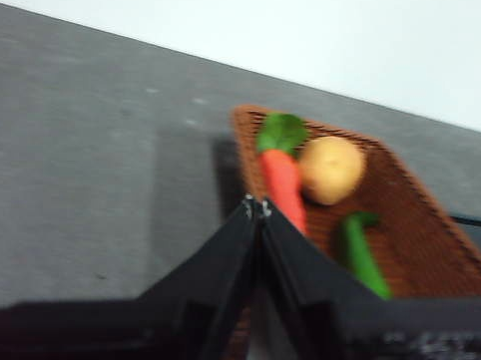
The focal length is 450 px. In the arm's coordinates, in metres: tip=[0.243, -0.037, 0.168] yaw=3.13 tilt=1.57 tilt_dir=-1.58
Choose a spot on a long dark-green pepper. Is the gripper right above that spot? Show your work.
Long dark-green pepper: at (362, 255)
Going straight down, the gripper lands: below the picture
Error right in the picture ≈ 0.124 m
Error up in the picture ≈ 0.181 m
Picture right, in the arm's axes = (cos(yaw), sin(yaw)) = (cos(3.13), sin(3.13)) = (-1.000, 0.012)
Picture up, in the arm's axes = (-sin(yaw), cos(yaw)) = (-0.012, -1.000)
Move = error right * picture right + error up * picture up = 0.124 * (-1.000, 0.012) + 0.181 * (-0.012, -1.000) = (-0.126, -0.180) m
Target = tip + move = (0.243, -0.037) + (-0.126, -0.180) = (0.117, -0.217) m
Length of the move = sqrt((-0.126)^2 + (-0.180)^2) = 0.220 m
Lined up (within 0.02 m)? 0.220 >= 0.02, so no
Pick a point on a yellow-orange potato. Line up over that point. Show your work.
Yellow-orange potato: at (330, 169)
Going straight down, the gripper lands: below the picture
Error right in the picture ≈ 0.103 m
Error up in the picture ≈ 0.271 m
Picture right, in the arm's axes = (cos(yaw), sin(yaw)) = (cos(3.13), sin(3.13)) = (-1.000, 0.012)
Picture up, in the arm's axes = (-sin(yaw), cos(yaw)) = (-0.012, -1.000)
Move = error right * picture right + error up * picture up = 0.103 * (-1.000, 0.012) + 0.271 * (-0.012, -1.000) = (-0.106, -0.270) m
Target = tip + move = (0.243, -0.037) + (-0.106, -0.270) = (0.137, -0.307) m
Length of the move = sqrt((-0.106)^2 + (-0.270)^2) = 0.290 m
Lined up already (within 0.02 m)? 0.290 >= 0.02, so no
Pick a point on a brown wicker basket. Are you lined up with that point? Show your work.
Brown wicker basket: at (430, 232)
Going straight down, the gripper lands: below the picture
Error right in the picture ≈ 0.198 m
Error up in the picture ≈ 0.236 m
Picture right, in the arm's axes = (cos(yaw), sin(yaw)) = (cos(3.13), sin(3.13)) = (-1.000, 0.012)
Picture up, in the arm's axes = (-sin(yaw), cos(yaw)) = (-0.012, -1.000)
Move = error right * picture right + error up * picture up = 0.198 * (-1.000, 0.012) + 0.236 * (-0.012, -1.000) = (-0.201, -0.234) m
Target = tip + move = (0.243, -0.037) + (-0.201, -0.234) = (0.042, -0.271) m
Length of the move = sqrt((-0.201)^2 + (-0.234)^2) = 0.308 m
Lined up (within 0.02 m)? 0.308 >= 0.02, so no
